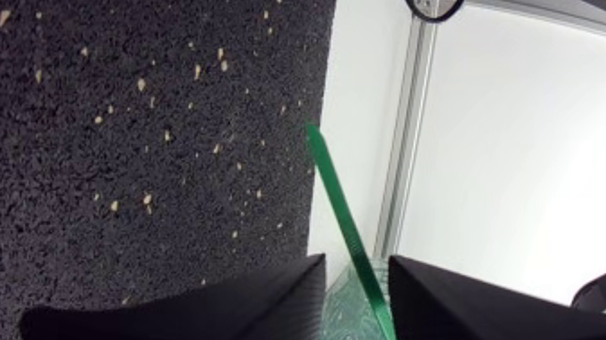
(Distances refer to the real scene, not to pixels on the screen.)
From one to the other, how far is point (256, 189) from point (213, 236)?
0.053 metres

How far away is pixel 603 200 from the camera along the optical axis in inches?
23.08

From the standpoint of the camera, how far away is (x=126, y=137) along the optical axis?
175 millimetres

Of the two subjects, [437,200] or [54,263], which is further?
[437,200]

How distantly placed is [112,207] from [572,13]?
2.160 ft

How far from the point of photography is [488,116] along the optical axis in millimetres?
652

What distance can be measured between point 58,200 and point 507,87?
0.669 meters

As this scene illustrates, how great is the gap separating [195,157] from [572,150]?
25.24 inches

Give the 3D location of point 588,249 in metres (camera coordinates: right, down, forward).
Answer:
(0.528, 0.156, 0.620)

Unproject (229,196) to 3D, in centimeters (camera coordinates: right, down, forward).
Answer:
(-4.8, 1.8, 26.5)

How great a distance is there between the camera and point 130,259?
0.633 ft

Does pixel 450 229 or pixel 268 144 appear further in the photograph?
pixel 450 229

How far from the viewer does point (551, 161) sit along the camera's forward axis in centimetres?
61.8

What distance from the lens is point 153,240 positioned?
0.207 meters

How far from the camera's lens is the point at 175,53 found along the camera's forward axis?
7.42 inches

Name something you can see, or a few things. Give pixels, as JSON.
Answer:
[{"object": "tie", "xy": [340, 213]}]

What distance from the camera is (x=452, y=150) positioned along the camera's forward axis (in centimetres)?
69.8

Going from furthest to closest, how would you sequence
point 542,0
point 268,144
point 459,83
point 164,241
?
1. point 459,83
2. point 542,0
3. point 268,144
4. point 164,241
